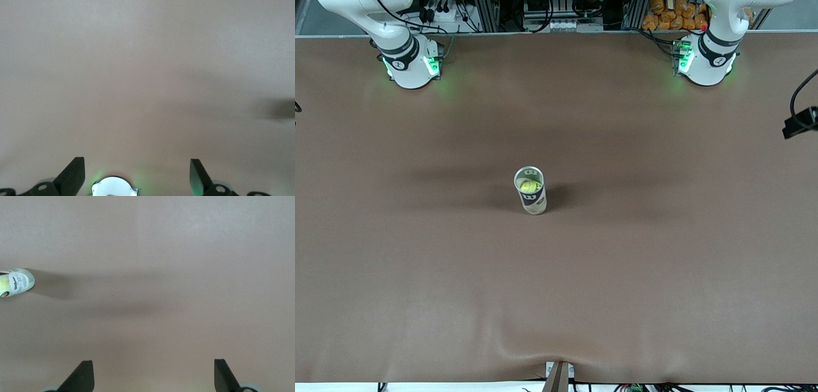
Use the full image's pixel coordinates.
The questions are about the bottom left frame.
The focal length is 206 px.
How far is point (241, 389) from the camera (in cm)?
10.8
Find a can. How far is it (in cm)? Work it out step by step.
Position in the image: (17, 282)
Opposite edges: (13, 269), (16, 294)
Size in the image = sqrt((16 - 13)^2 + (294 - 269)^2) = 25 px
Physical size ≈ 7.0 cm
Depth = focal length * physical size / size in the image = 206 * 7.0 / 25 = 57.7 cm
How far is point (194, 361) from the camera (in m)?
0.683
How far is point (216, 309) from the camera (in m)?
0.639
